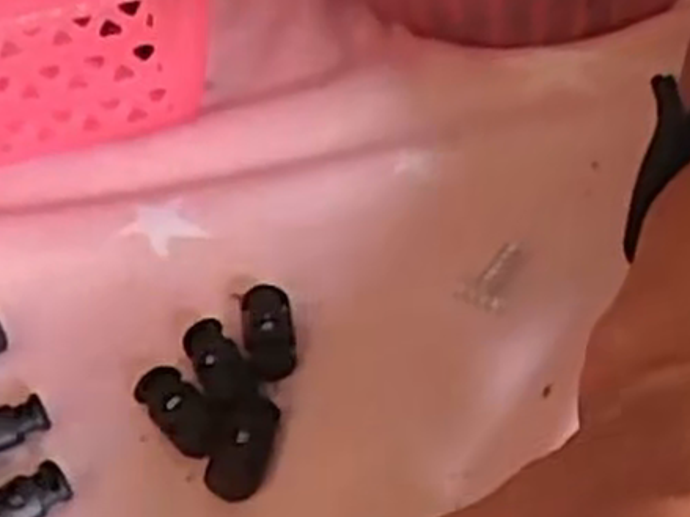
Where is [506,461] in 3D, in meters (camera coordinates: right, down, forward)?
(0.042, 0.053, 0.309)

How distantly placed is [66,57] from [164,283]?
0.075 meters

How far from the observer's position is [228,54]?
43.8 centimetres

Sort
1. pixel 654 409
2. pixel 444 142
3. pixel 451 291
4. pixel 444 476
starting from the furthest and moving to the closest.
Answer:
1. pixel 444 142
2. pixel 451 291
3. pixel 444 476
4. pixel 654 409

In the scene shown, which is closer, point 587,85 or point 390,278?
point 390,278

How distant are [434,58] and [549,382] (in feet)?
0.489

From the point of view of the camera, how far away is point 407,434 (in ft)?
1.029

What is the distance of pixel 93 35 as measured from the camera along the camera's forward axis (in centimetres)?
36.8

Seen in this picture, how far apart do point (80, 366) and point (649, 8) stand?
0.235 m

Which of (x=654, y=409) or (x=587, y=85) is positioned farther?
(x=587, y=85)

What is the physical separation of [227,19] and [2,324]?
0.495ft

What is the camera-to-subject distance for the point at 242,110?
411 millimetres

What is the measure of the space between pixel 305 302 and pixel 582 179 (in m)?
0.099

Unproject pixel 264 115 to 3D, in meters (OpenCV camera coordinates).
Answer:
(-0.027, -0.048, 0.408)

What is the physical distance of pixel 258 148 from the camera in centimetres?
39.8

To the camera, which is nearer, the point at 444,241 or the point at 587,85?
the point at 444,241

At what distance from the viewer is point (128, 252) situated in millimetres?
365

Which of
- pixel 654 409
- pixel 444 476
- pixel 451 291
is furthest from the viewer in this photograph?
pixel 451 291

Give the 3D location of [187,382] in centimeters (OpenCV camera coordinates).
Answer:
(-4.2, 3.4, 32.8)

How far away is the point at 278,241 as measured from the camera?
36.5cm

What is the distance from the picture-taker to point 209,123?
1.333 feet

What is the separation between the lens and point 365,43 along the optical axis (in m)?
0.434

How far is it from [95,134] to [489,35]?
0.452 ft
